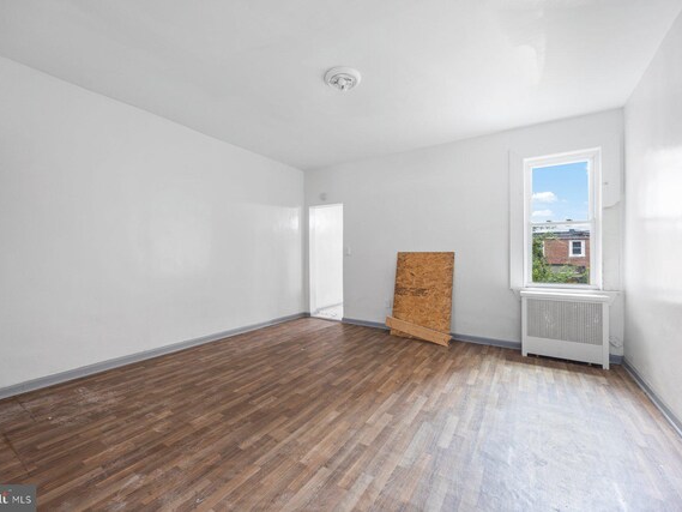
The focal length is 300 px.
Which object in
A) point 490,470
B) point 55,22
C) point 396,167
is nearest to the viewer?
point 490,470

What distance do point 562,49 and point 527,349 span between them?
3.06 metres

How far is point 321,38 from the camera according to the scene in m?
2.23

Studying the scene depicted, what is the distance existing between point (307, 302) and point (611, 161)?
490 cm

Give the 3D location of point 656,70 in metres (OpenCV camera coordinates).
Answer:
(2.56, -1.51, 2.44)

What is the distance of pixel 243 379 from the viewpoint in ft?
9.49

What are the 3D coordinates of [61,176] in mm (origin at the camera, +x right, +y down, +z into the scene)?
(-2664, -755, 2769)

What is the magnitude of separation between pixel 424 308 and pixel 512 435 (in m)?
2.47

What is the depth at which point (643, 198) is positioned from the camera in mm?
2794

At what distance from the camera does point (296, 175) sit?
5736mm

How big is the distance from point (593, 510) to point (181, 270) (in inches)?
163

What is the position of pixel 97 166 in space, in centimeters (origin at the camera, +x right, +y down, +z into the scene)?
(-253, -93, 302)

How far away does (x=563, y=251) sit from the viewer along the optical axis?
378cm

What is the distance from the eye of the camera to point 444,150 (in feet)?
14.6

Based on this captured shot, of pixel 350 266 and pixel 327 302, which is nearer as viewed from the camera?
pixel 350 266

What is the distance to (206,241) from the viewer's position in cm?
410

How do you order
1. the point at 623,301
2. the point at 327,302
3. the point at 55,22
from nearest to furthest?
the point at 55,22, the point at 623,301, the point at 327,302

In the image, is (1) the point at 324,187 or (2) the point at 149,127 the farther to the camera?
(1) the point at 324,187

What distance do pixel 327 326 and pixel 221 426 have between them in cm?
302

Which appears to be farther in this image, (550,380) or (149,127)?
(149,127)

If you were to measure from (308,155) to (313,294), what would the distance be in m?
2.62

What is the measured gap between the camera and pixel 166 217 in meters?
3.61

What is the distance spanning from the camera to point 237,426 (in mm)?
2093
